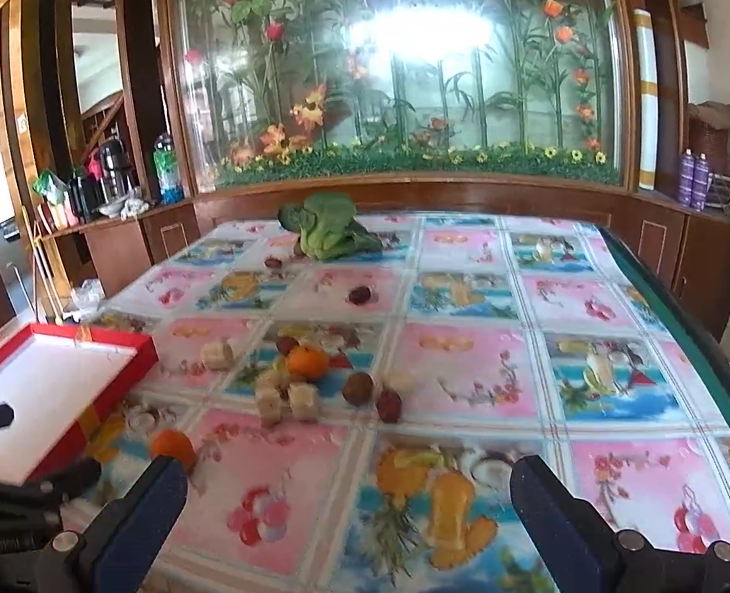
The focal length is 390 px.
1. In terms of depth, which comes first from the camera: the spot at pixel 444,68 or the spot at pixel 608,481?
spot at pixel 608,481
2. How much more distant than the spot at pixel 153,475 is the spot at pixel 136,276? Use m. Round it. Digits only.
1.39
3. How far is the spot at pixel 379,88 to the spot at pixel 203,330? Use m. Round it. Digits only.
1.16
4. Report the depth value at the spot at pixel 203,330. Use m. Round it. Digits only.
0.40
